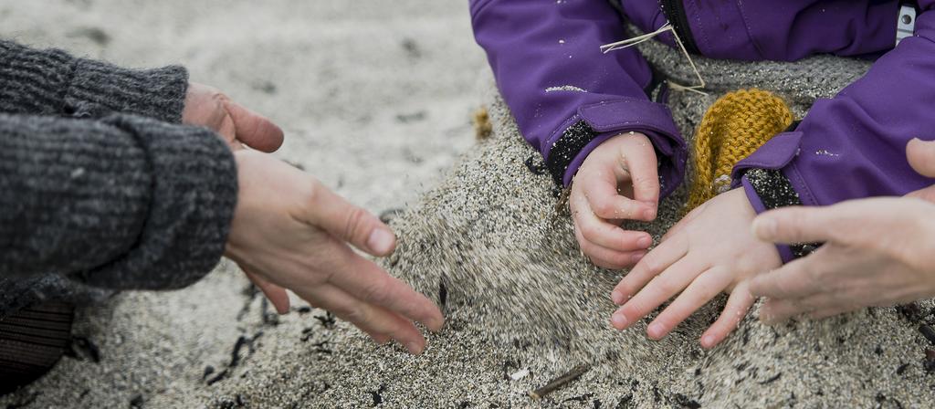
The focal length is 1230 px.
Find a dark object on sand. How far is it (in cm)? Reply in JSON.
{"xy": [559, 382], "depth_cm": 94.2}
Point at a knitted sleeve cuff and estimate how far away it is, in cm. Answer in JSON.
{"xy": [175, 208], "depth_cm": 79.5}
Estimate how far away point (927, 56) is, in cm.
93.0
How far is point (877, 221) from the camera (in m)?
0.756
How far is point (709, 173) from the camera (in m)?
0.977
